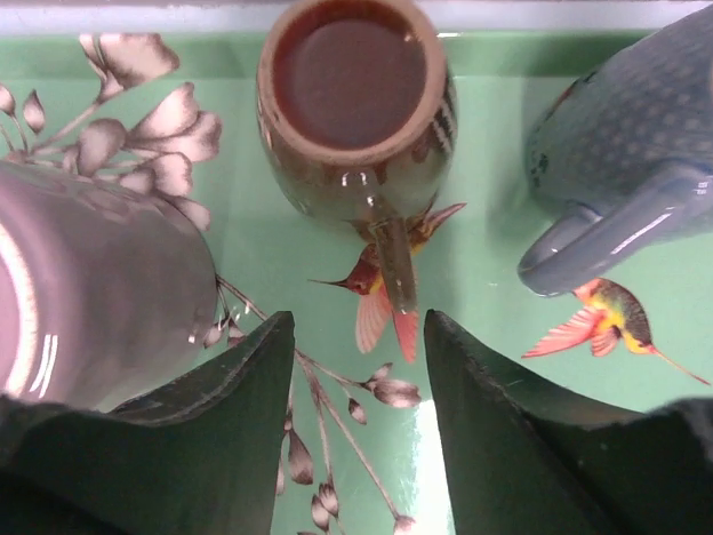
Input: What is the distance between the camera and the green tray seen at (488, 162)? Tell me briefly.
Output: It's roughly 7.1 inches from the lens.
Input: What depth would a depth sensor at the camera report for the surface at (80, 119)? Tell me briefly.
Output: 7.5 inches, roughly.
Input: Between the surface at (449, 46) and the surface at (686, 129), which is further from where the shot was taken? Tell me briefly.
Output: It would be the surface at (449, 46).
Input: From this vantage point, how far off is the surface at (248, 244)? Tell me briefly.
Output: 7.4 inches from the camera.
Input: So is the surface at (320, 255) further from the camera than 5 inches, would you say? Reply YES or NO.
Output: YES.
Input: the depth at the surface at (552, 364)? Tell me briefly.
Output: It's roughly 7.1 inches from the lens.
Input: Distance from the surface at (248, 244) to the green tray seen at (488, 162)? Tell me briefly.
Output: Estimated: 4.1 inches.
